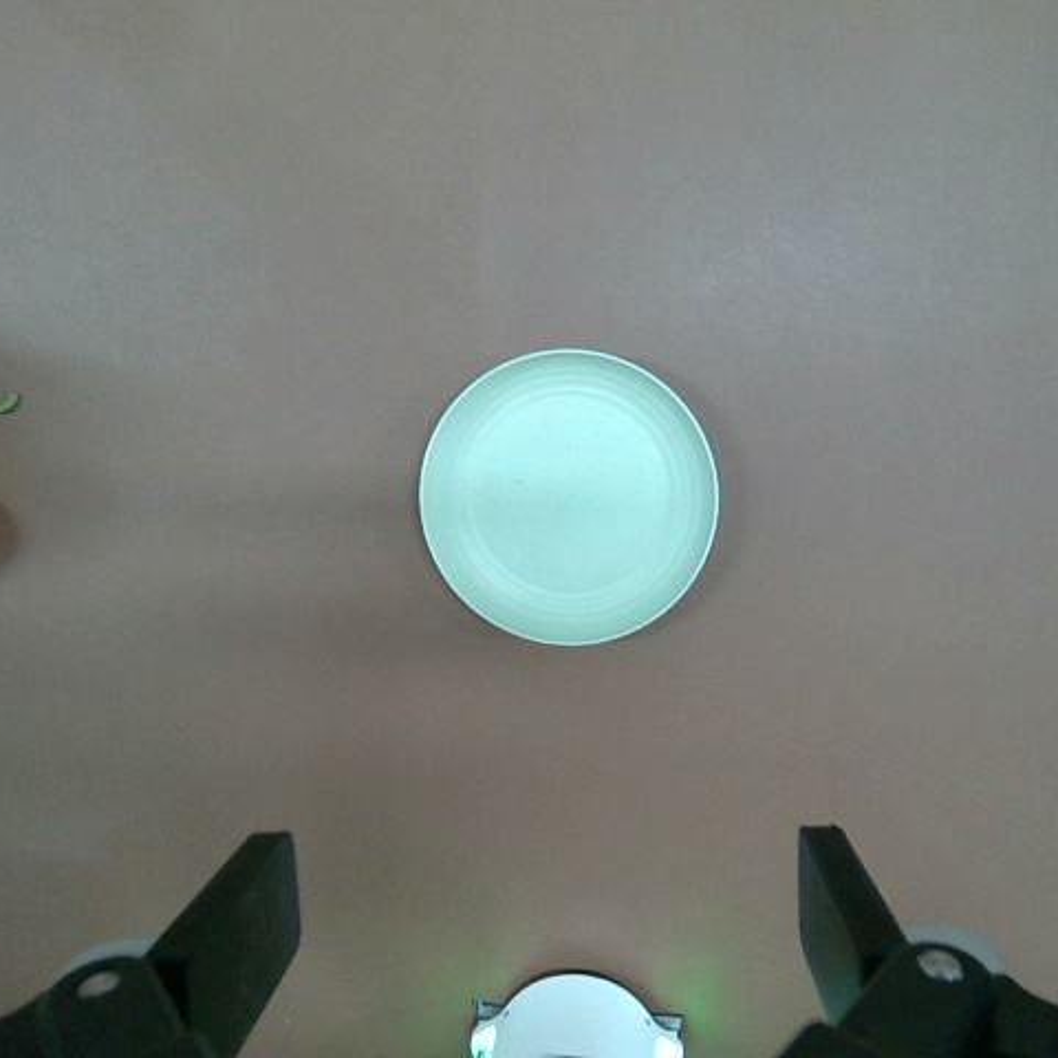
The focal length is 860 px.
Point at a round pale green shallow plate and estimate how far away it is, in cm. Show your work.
Location: (567, 486)
Endpoints: (419, 497), (717, 497)
Size in the image = 717 − 419 = 298 px
Physical size ≈ 22.5 cm
Distance from the camera = focal length × physical size ÷ size in the image = 860 × 22.5 ÷ 298 = 64.9 cm
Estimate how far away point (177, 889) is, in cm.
75.6
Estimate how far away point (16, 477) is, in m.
0.682
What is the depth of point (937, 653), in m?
0.675
